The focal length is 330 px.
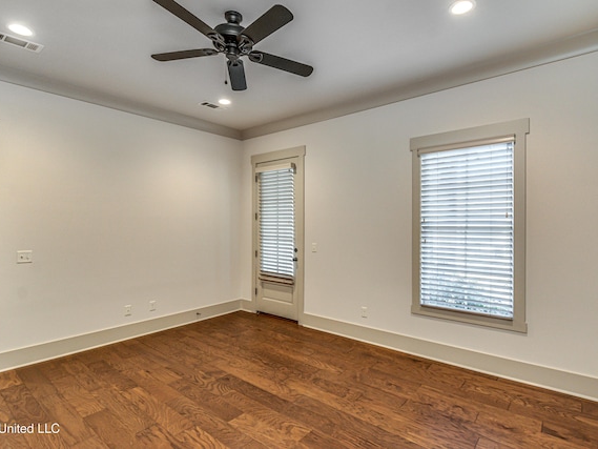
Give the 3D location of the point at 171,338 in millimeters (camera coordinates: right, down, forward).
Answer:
(-1594, 1424, 4227)

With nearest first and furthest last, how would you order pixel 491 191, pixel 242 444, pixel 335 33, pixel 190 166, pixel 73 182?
pixel 242 444
pixel 335 33
pixel 491 191
pixel 73 182
pixel 190 166

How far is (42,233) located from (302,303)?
10.2 feet

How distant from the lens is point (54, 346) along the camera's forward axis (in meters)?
3.59

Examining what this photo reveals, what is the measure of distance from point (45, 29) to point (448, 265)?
4065 mm

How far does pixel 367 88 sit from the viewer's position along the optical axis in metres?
3.74

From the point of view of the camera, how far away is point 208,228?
5.08 m

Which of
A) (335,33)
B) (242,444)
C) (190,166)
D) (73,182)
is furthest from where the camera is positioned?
(190,166)

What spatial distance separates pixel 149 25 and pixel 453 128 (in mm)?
2870

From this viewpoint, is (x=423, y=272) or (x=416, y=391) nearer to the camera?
(x=416, y=391)

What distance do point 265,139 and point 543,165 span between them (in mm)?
3606

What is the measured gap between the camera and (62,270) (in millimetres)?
3671

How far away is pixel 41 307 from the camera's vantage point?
3528 mm

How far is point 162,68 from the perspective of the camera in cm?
328

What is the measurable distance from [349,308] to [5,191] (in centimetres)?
386

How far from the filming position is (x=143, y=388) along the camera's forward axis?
295 centimetres

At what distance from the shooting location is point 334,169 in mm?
4349

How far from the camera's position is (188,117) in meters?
4.78

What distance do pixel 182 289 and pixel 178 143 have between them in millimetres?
2052

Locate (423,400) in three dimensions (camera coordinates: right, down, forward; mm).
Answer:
(1016, 1436, 2726)

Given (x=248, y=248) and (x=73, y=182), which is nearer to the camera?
(x=73, y=182)

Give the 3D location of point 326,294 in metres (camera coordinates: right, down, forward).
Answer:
(0.37, 0.94, 4.45)

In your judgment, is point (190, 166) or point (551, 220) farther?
point (190, 166)
